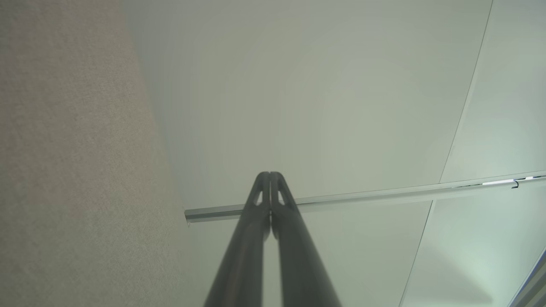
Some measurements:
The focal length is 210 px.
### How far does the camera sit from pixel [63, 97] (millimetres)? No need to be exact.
181 millimeters

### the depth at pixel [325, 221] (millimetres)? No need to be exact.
867 millimeters

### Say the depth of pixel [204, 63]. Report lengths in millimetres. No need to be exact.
577 millimeters

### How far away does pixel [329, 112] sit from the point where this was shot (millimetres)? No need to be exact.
661 millimeters

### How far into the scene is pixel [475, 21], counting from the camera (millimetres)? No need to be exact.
555 millimeters

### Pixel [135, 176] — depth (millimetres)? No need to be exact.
278 millimeters

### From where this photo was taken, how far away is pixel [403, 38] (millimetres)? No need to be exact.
569 millimeters

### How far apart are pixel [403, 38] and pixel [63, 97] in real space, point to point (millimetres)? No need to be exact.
737 millimeters

